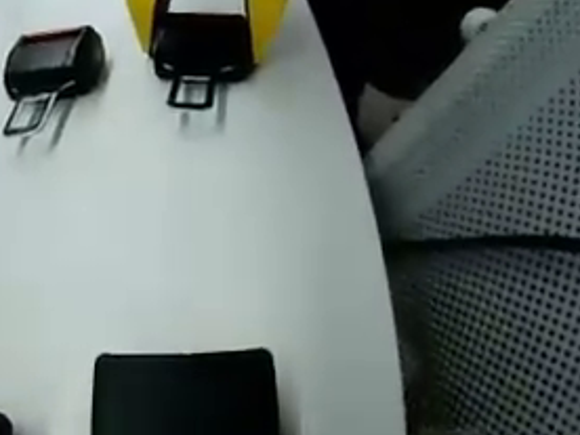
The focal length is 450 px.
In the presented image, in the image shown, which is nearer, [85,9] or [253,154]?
[253,154]

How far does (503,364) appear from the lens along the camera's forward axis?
14.4cm

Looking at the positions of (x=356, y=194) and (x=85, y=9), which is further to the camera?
(x=85, y=9)

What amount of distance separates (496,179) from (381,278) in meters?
0.062

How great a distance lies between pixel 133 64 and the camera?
0.241 meters

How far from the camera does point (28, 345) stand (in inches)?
5.17

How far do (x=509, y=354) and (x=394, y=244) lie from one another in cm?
7.8

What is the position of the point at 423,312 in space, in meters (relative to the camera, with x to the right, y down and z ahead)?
(0.059, 0.038, 0.184)

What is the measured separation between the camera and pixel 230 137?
209 mm

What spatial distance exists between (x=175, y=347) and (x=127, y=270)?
0.120 feet

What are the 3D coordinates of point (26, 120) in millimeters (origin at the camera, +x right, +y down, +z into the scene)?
(-130, -56, 196)

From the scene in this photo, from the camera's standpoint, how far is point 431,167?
19.1 centimetres

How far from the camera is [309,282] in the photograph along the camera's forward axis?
0.166m

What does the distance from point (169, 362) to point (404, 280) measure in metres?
0.124

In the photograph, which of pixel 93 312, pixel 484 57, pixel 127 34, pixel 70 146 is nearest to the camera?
pixel 93 312

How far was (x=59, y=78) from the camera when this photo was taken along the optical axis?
0.202 m

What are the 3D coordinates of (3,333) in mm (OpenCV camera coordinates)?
(-102, 39, 132)

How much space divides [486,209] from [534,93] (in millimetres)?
51

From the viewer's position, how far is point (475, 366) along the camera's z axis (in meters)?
0.155

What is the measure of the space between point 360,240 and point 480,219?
0.051 meters

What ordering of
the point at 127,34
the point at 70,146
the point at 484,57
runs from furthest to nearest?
1. the point at 127,34
2. the point at 70,146
3. the point at 484,57

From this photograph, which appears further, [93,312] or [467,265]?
[467,265]

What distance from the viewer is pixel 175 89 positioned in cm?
22.1
